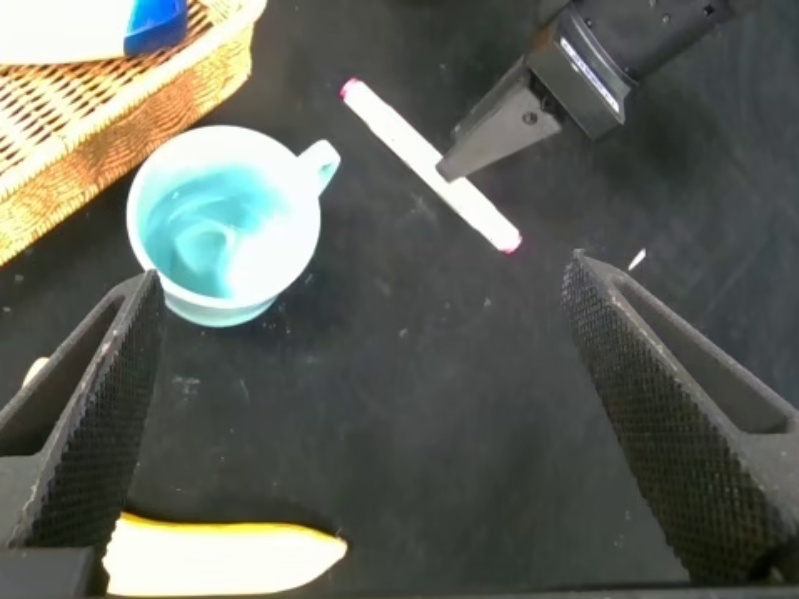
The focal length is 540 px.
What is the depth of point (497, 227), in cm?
35.2
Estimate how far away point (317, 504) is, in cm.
29.7
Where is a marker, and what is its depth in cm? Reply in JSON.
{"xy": [376, 114], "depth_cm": 35.2}
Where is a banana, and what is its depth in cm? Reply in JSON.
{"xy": [169, 559], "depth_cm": 25.1}
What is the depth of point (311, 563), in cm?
27.0
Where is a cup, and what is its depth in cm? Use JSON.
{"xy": [224, 191], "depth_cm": 28.3}
